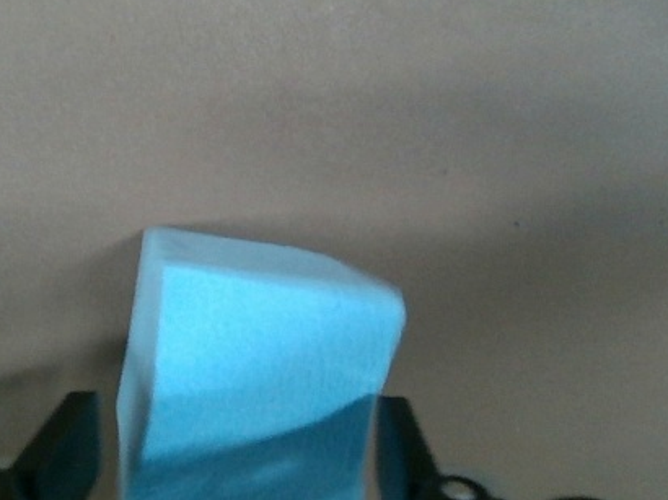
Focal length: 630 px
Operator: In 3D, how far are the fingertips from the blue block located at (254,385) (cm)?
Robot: 2.6 centimetres.
